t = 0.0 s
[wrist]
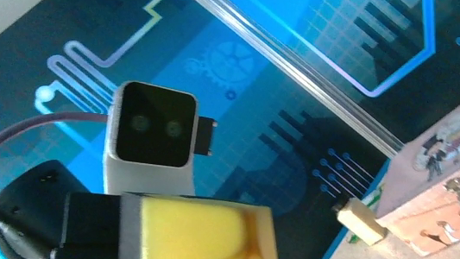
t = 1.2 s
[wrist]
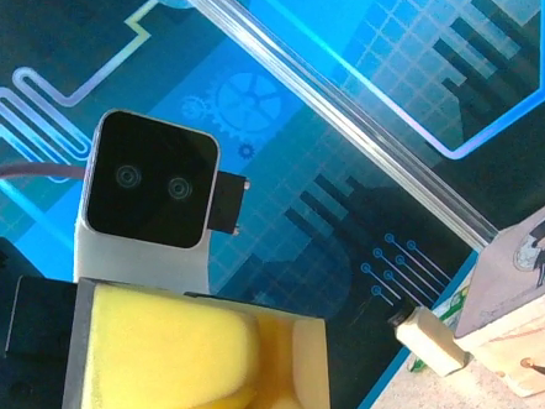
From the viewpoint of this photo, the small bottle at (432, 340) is 60 cm away.
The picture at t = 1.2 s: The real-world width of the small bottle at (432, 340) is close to 5 cm.
